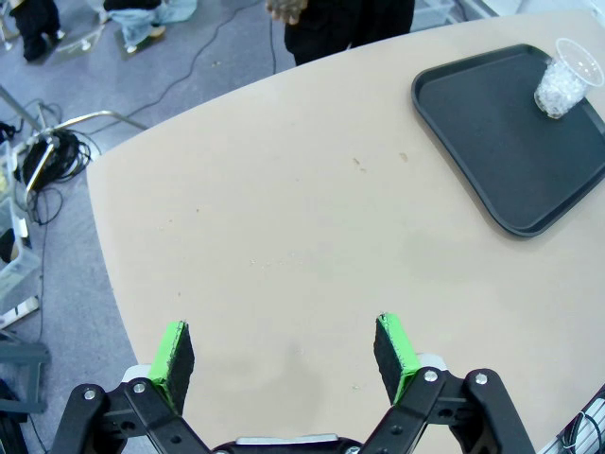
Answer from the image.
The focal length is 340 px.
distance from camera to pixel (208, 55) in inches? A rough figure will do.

64 in.

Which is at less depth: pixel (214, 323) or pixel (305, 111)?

Pixel (214, 323).

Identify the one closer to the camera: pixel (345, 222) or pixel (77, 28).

Pixel (345, 222).

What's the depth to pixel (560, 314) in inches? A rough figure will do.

13 in.

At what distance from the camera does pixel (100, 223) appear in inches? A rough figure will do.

15 in.

